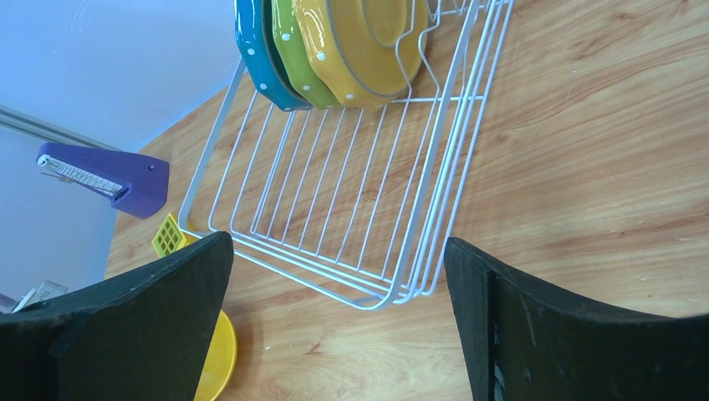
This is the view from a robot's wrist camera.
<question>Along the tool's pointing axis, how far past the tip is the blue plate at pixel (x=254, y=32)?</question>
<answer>25.8 cm</answer>
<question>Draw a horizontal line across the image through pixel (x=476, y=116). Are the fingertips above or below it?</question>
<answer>Below</answer>
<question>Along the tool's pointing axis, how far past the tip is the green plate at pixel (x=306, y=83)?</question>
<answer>22.6 cm</answer>
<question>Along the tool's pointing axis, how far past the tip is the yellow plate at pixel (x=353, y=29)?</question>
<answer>22.5 cm</answer>
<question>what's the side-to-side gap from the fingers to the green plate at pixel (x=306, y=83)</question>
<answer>3.8 cm to the left</answer>
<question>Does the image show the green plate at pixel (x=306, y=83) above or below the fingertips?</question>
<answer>Above</answer>
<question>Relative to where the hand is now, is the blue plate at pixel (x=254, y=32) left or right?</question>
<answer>Left</answer>
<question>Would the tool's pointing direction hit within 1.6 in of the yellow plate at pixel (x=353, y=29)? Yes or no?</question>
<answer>Yes</answer>
